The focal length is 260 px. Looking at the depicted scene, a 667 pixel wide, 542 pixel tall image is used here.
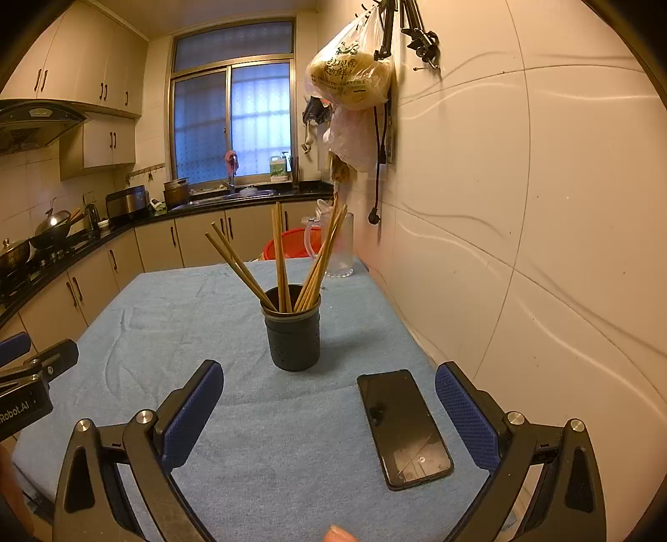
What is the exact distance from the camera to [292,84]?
1.621 m

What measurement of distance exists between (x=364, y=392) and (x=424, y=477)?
0.444 feet

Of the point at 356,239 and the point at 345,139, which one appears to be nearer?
the point at 345,139

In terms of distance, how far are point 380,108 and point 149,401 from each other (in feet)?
2.936

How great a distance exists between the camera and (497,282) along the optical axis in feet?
1.103

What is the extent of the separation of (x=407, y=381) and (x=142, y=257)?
6.195 ft

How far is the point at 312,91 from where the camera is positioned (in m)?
0.625

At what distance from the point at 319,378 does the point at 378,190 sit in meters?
0.669

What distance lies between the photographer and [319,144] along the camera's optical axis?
5.615 ft

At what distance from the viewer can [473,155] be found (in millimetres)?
335

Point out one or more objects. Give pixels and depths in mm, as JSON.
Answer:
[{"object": "glossy black phone", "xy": [402, 425], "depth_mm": 253}, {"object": "table", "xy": [175, 334], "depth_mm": 413}]

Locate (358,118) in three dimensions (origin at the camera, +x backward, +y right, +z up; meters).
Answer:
(-0.687, 0.097, 0.546)

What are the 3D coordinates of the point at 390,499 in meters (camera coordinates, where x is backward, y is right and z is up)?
(-0.179, 0.060, -0.203)

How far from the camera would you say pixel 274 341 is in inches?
13.04

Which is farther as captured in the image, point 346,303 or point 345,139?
point 345,139

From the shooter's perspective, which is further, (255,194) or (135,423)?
(255,194)

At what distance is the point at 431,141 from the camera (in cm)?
44.7

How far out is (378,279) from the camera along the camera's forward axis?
911mm
